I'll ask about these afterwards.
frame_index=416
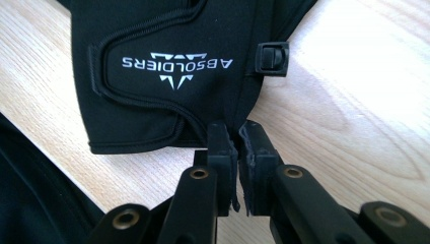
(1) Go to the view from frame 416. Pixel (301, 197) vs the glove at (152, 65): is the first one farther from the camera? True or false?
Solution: false
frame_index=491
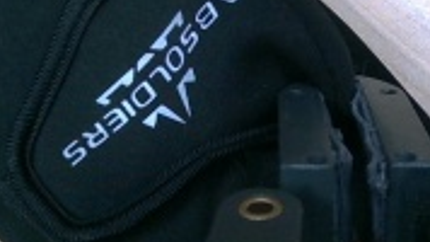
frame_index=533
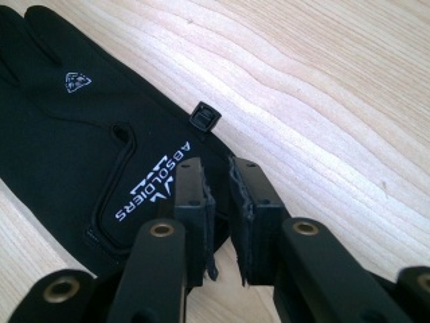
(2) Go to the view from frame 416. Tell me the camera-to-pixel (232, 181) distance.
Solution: roughly 8 cm
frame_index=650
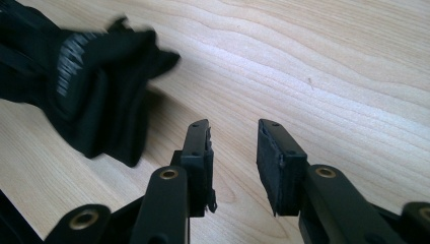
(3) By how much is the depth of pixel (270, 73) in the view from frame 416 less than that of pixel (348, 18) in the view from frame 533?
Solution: 13 cm
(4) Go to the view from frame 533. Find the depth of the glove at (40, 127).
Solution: roughly 16 cm
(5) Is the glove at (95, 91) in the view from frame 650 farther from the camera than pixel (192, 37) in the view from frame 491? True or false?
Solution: true
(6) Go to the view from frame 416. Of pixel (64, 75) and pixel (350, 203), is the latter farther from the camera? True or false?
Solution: false
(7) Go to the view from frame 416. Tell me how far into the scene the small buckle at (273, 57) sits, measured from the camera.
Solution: roughly 8 cm
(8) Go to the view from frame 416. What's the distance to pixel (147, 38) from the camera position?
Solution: roughly 8 cm
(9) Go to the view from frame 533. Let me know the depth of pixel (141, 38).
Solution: roughly 21 cm
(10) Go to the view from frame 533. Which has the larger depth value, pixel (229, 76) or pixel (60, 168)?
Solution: pixel (229, 76)
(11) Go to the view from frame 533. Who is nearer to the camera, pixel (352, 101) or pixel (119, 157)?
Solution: pixel (119, 157)
